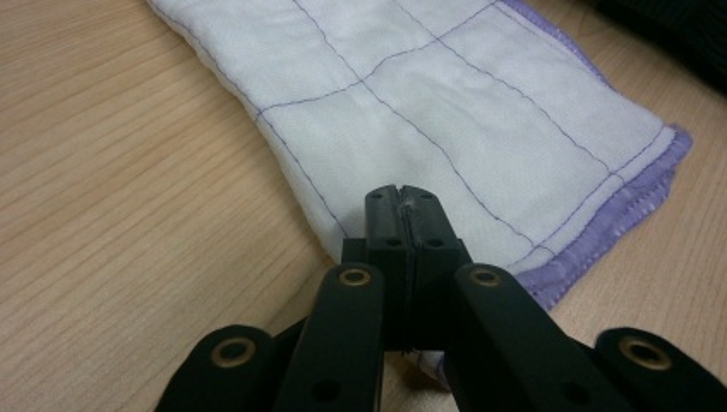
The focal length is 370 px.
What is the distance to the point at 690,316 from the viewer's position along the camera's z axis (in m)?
0.115

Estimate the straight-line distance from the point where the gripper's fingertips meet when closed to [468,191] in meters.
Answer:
0.026

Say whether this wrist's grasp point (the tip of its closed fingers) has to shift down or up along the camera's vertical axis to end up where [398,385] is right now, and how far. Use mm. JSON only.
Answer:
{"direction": "down", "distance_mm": 39}

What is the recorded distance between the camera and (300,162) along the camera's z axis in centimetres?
11.0

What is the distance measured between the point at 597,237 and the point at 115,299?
0.457 feet

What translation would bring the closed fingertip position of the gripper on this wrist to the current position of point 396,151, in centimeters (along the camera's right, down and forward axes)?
(0.1, -2.5, 0.7)

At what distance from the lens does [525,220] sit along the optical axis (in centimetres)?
10.9

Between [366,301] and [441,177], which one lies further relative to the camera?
[441,177]

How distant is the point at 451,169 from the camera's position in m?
0.118

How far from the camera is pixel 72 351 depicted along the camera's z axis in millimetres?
94

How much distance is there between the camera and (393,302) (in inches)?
3.02

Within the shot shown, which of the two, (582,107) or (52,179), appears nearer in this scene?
(52,179)

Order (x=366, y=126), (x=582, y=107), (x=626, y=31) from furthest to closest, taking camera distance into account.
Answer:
(x=626, y=31) > (x=582, y=107) > (x=366, y=126)

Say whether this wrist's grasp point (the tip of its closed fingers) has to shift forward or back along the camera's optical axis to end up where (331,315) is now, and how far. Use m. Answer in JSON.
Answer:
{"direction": "back", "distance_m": 0.052}

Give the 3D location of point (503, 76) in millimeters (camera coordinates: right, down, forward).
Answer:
(59, -55, 156)

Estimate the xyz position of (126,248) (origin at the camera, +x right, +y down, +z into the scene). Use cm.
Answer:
(-7.0, 1.2, 10.9)

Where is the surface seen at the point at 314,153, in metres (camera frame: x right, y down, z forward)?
(-0.015, -0.016, 0.114)

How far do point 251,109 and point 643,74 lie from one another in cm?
17.8

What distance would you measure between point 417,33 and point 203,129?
0.100m

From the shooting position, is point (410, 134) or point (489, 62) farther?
point (489, 62)

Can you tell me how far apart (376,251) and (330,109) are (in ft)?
0.230

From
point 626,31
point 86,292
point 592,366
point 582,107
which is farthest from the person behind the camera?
point 626,31

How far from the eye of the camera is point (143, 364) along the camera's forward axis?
0.094 metres

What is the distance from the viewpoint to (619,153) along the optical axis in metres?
0.132

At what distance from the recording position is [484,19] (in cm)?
17.4

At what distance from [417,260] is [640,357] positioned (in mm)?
39

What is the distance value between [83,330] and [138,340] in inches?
0.58
